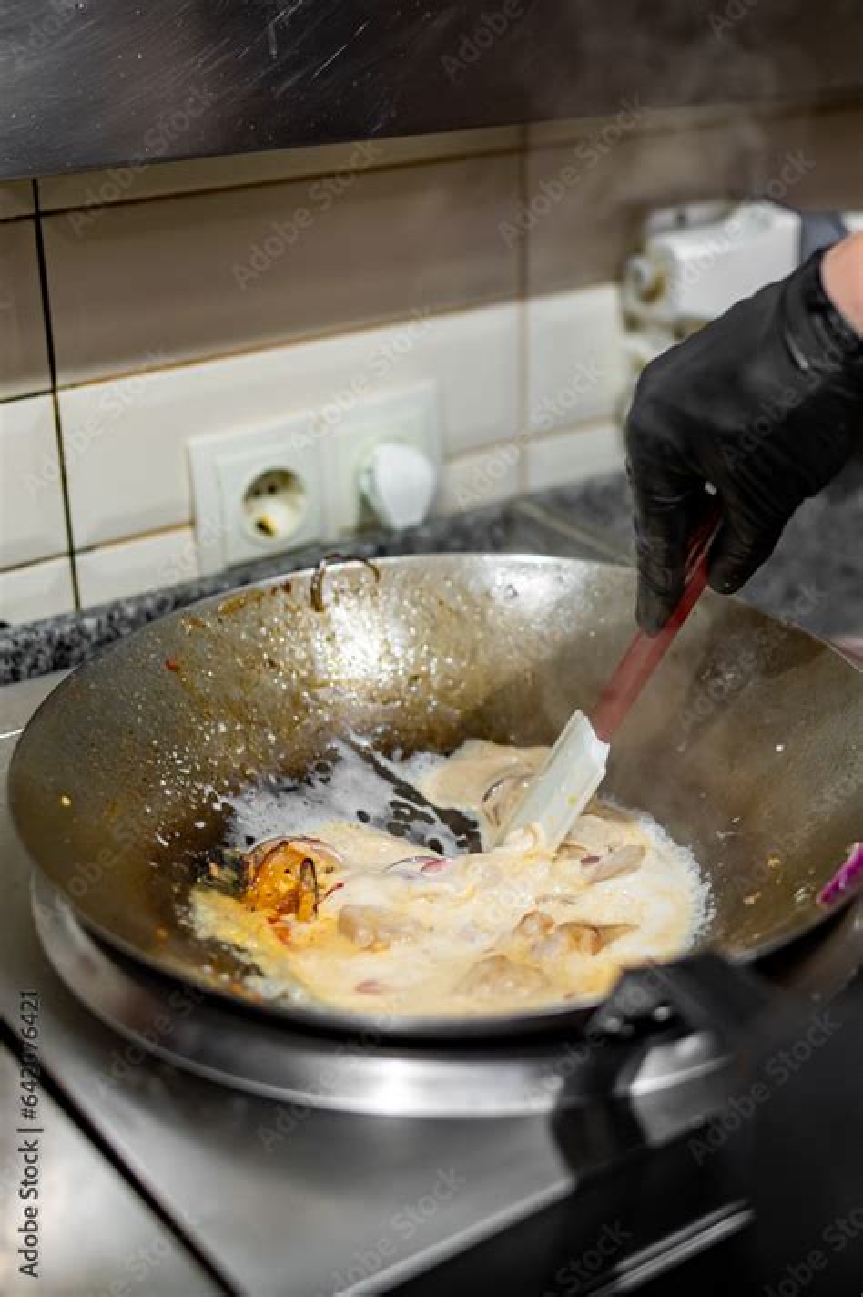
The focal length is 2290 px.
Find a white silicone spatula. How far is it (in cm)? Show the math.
Pixel: (609, 714)
Opposite edges: (503, 838), (718, 510)
Size in the image = √((718 − 503)² + (838 − 510)²) = 392 px
Actual size ≈ 17.9 cm
Distance = focal length × actual size ÷ size in the image = 2290 × 17.9 ÷ 392 = 104.6 cm
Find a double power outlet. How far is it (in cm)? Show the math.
Pixel: (312, 476)
Opposite edges: (195, 516), (439, 430)
Size in the image = √((439 − 195)² + (516 − 430)²) = 259 px
Actual size ≈ 14.2 cm
Distance = focal length × actual size ÷ size in the image = 2290 × 14.2 ÷ 259 = 125.6 cm
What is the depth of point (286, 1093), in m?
0.879
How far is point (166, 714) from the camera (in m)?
1.070
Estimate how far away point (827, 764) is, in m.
1.032
